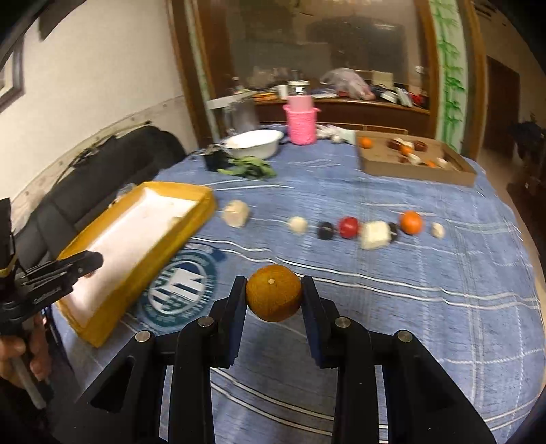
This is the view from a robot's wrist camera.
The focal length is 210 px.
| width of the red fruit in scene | 30 millimetres |
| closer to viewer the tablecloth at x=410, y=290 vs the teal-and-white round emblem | the tablecloth |
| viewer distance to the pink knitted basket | 512 millimetres |
